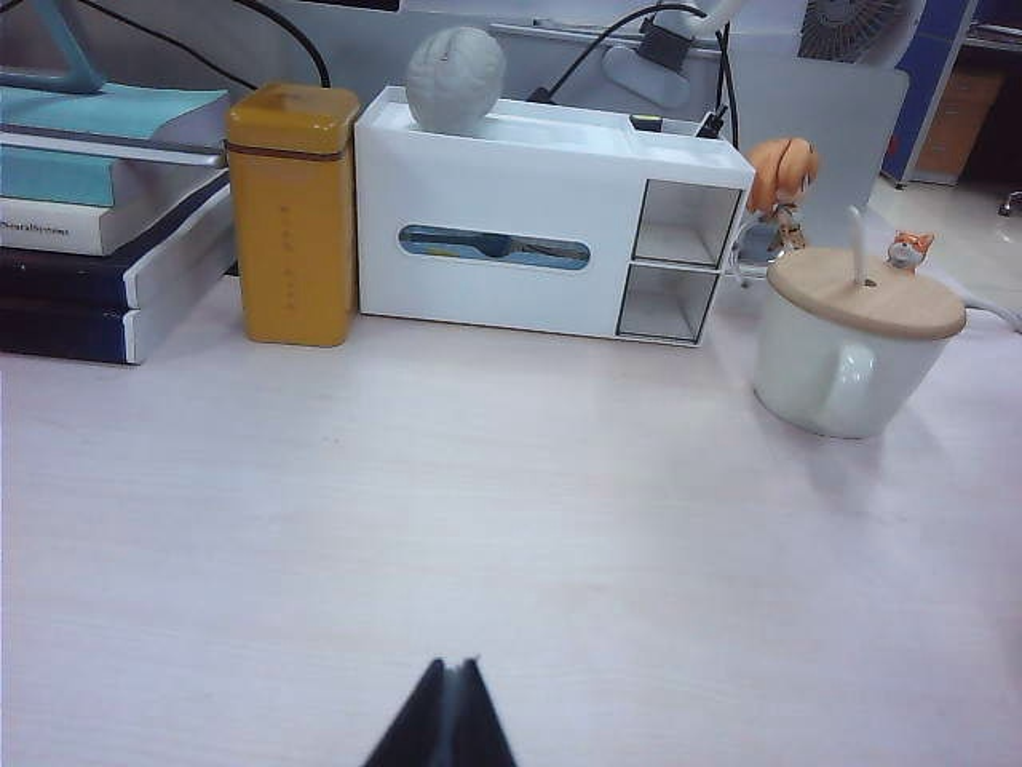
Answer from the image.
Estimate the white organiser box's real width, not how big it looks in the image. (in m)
0.155 metres.
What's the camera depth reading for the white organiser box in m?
0.442 metres.
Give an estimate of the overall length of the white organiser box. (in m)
0.231 metres.
